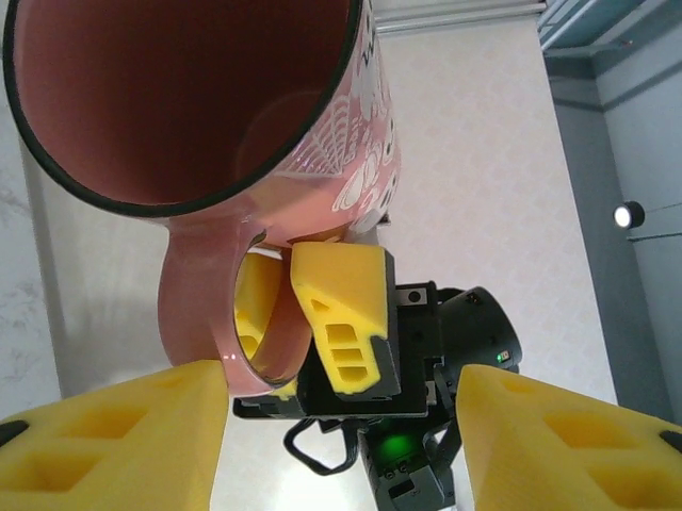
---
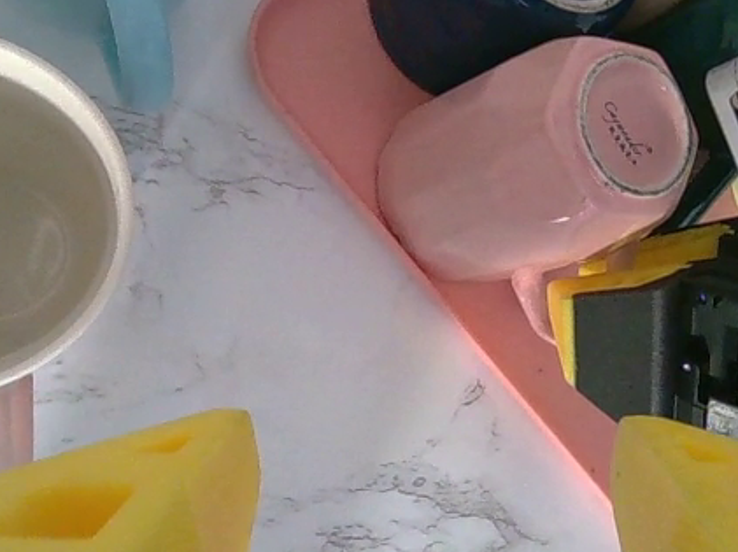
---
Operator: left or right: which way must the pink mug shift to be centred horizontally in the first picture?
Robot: Right
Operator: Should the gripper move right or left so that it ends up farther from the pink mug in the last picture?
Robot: Left
